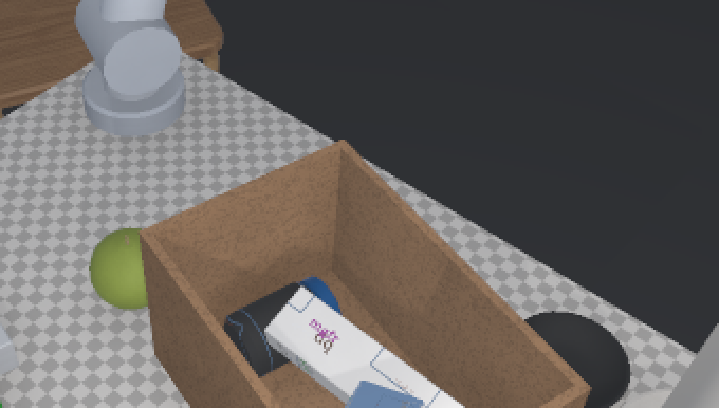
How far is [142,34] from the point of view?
1041 mm

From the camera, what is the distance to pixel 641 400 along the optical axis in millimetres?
916

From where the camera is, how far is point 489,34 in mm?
2554

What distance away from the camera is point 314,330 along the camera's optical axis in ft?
2.794

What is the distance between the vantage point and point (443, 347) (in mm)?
887

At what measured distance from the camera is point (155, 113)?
111.0cm

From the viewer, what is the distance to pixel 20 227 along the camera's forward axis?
3.371 ft

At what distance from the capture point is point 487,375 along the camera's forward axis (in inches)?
33.18

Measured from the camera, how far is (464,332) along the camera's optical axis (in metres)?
0.846

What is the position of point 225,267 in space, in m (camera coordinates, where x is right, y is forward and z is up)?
(-0.118, 0.902, -0.056)
